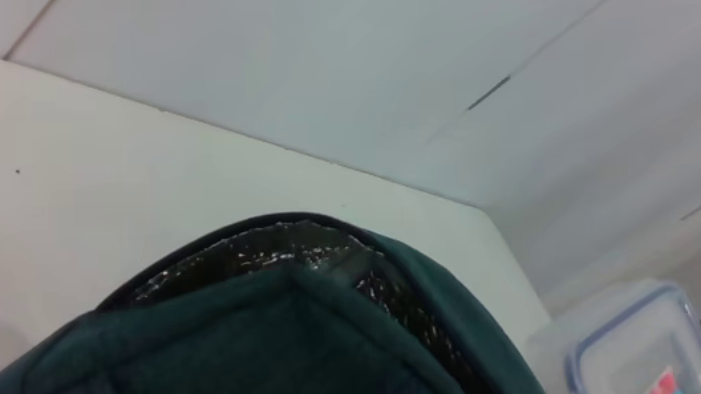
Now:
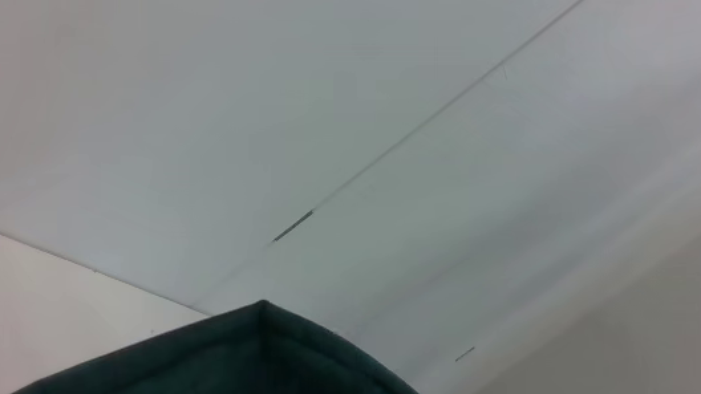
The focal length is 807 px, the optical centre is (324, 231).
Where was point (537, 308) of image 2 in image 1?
out of view
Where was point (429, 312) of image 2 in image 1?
[650, 171]
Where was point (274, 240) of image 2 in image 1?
[467, 109]
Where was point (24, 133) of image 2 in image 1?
[205, 25]
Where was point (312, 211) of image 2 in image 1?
[509, 77]
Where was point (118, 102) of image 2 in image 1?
out of view
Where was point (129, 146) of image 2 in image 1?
[308, 28]
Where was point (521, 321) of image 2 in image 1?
out of view
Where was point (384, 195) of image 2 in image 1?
[593, 54]
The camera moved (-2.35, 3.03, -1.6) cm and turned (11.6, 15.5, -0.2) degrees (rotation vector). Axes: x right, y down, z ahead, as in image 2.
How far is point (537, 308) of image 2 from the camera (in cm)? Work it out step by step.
Same point in image 1: out of view, so can't triangulate
Depth by eye ≈ 138.2 cm
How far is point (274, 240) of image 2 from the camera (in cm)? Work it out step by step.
Same point in image 1: (467, 109)
Lens distortion: small
With the camera's turn undone = (467, 109) rotated by (-11.6, -15.5, 0.2) degrees = (246, 275)
Disparity in y = 275 - 240 = 35 px
Pixels from centre = 275 - 231 = 44 px
Depth = (focal length * move down - pixels from centre * move ahead) / disparity = (807 * 3.03 - 44 * (-1.6)) / 35 = (2445.21 - (-70.4)) / 35 = 2515.61 / 35 = 71.9 cm
